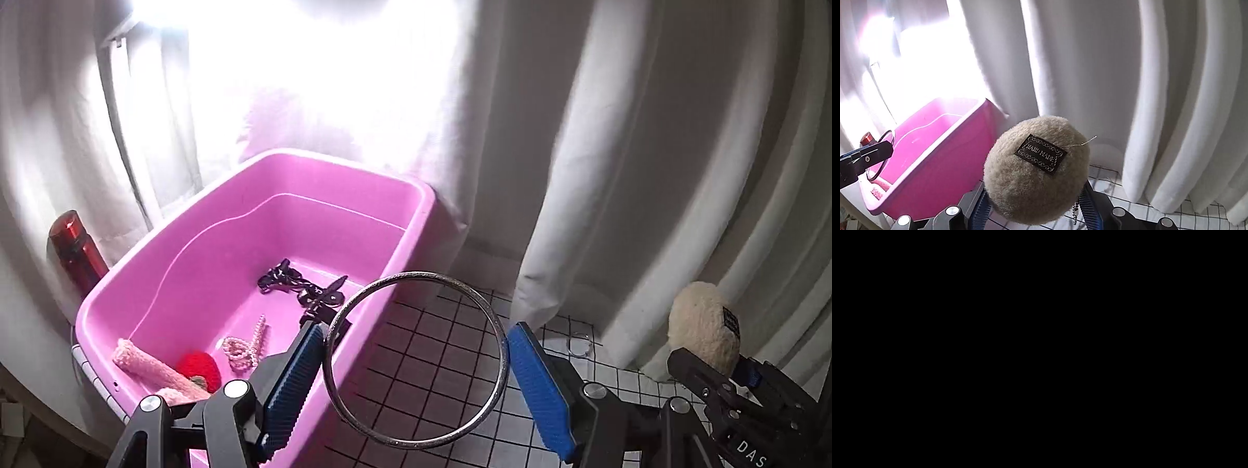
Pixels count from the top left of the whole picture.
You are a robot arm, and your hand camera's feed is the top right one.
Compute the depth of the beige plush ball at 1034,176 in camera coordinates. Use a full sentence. The beige plush ball at 1034,176 sits 8.5 centimeters from the camera.
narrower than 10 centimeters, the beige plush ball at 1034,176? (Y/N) Y.
